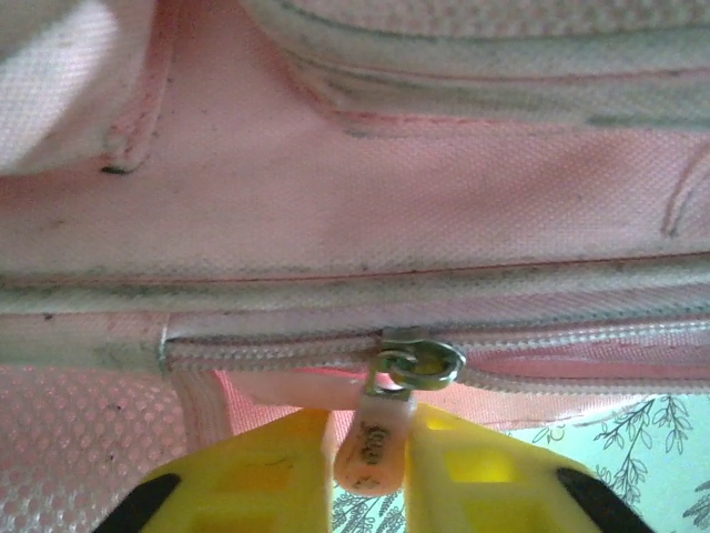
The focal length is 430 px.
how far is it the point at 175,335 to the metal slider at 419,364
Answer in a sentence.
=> The metal slider at 419,364 lies at a distance from the point at 175,335 of about 46 millimeters.
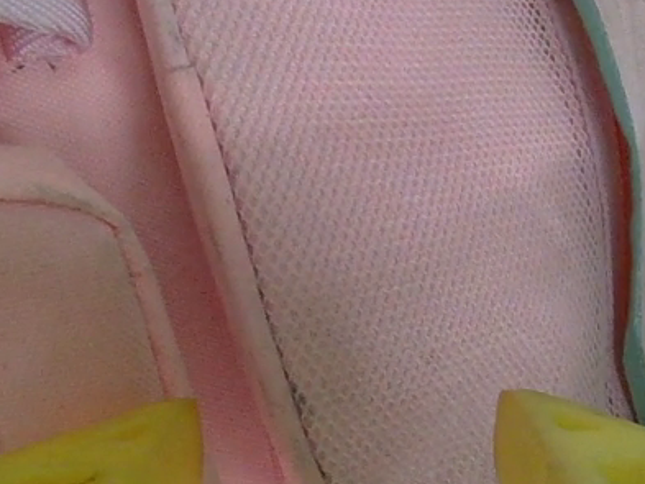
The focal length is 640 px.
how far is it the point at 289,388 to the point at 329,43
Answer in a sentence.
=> The point at 329,43 lies at a distance from the point at 289,388 of about 62 millimeters.
